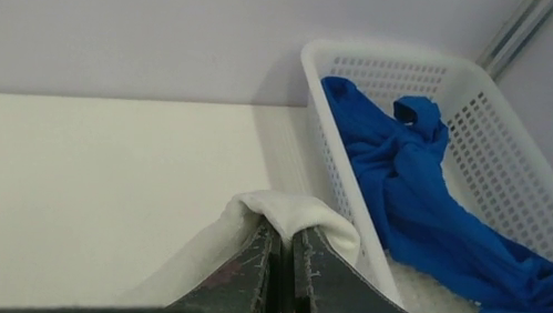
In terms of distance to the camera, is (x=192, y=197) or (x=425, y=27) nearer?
(x=192, y=197)

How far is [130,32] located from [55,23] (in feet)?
0.21

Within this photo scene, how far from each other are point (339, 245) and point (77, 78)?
0.45 meters

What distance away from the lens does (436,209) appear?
0.43 meters

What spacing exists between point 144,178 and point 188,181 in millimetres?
43

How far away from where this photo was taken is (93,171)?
467mm

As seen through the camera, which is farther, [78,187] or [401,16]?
[401,16]

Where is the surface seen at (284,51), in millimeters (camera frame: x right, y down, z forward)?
(9, -117, 535)

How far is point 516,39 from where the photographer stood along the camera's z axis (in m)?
0.56

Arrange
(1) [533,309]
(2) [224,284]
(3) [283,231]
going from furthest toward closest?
(1) [533,309] > (3) [283,231] > (2) [224,284]

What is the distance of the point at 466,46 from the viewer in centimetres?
59.6

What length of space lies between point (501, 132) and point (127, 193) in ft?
1.41

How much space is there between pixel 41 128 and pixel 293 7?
0.909 ft

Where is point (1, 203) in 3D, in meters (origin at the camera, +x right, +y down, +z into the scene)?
(-0.235, 0.040, 0.422)

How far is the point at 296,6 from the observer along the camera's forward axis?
19.26 inches

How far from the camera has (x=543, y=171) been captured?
1.687 feet

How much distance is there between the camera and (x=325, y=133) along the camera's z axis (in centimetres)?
44.7

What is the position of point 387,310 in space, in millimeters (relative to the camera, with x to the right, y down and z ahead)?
(18, 24, 75)

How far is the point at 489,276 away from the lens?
43.6 cm

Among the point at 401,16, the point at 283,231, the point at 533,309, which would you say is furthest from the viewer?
the point at 401,16

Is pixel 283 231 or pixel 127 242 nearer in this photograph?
pixel 283 231

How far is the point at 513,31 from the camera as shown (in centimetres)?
57.3

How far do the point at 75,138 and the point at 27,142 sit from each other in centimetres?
4.3
